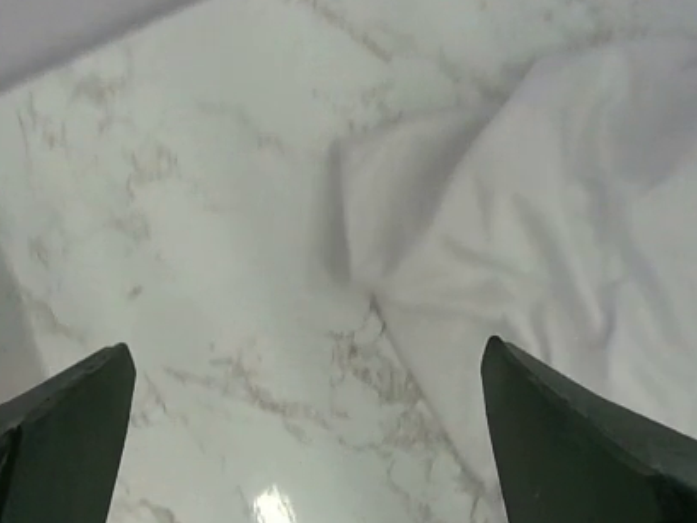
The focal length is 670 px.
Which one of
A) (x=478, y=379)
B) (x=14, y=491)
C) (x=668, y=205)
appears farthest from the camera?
(x=478, y=379)

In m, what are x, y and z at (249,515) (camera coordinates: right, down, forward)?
(-0.061, 0.155, 0.403)

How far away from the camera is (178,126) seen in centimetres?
44.9

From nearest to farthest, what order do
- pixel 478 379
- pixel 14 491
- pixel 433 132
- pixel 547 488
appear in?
pixel 14 491, pixel 547 488, pixel 478 379, pixel 433 132

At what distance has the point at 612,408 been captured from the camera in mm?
106

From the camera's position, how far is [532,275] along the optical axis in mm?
405

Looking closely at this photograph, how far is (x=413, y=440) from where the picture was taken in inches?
16.20

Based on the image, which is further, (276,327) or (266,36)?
(266,36)

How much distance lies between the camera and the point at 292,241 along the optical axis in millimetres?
434

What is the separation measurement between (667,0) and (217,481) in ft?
1.425

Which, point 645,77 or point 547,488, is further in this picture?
point 645,77

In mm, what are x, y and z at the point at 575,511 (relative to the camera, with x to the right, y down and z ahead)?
(33, 37, 98)

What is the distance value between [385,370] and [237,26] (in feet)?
0.838

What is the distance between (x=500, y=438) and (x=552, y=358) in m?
0.281

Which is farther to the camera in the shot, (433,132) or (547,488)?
(433,132)

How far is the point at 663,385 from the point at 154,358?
0.309 metres

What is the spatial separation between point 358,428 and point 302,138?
0.629ft

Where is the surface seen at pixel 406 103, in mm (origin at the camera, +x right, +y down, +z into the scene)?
(38, -106, 452)

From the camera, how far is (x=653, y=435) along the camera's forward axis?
94 mm

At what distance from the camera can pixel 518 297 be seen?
0.416 m

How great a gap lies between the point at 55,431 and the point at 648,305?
14.20 inches

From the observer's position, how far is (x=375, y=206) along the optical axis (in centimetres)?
43.8

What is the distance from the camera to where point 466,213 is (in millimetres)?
394
